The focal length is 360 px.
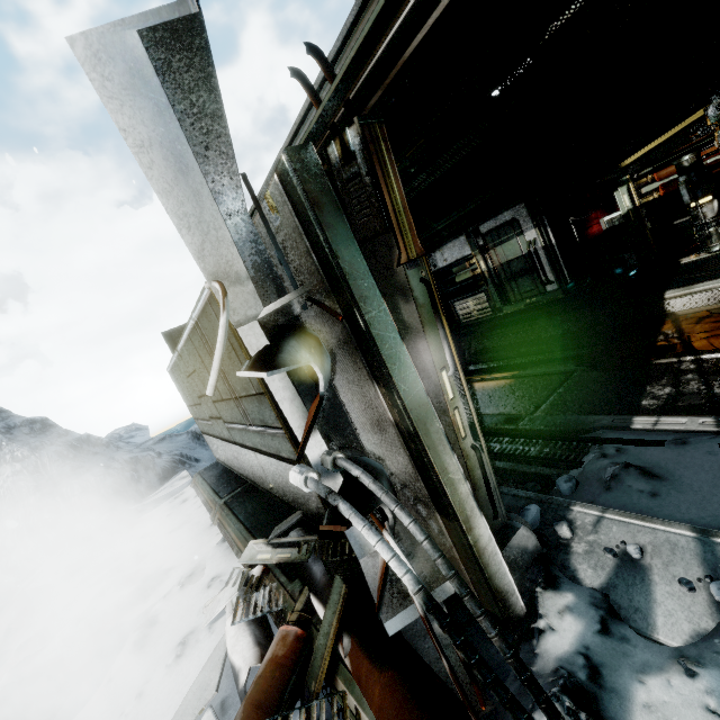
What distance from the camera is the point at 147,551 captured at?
6230mm

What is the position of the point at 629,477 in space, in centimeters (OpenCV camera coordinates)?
(225, 98, 300)

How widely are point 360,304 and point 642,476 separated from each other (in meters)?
2.92

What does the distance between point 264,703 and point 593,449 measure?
360cm

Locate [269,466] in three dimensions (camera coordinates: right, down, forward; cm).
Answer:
(-112, 132, 446)

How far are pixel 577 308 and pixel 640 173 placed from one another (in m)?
2.89

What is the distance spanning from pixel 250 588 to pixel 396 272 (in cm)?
350

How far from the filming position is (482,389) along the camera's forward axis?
6.93 meters

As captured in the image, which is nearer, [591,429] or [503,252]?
[591,429]

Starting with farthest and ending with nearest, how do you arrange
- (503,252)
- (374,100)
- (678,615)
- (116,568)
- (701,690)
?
(503,252), (116,568), (374,100), (678,615), (701,690)

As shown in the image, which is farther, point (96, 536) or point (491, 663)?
point (96, 536)

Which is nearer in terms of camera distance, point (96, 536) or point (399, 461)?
point (399, 461)

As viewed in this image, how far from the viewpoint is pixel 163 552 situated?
5.87 meters

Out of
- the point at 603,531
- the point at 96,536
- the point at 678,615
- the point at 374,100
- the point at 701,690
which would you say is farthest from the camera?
the point at 96,536

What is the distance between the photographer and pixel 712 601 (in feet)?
5.48

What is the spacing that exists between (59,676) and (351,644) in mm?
4196

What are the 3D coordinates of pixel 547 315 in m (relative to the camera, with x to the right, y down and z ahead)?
(4.26, -1.01, 8.18)

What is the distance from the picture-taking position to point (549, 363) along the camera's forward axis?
21.3ft

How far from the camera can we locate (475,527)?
74.2 inches

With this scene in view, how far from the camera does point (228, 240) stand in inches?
44.7

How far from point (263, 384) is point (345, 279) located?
6.00 feet

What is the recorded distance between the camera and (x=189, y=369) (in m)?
6.09

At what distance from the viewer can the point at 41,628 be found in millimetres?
5355
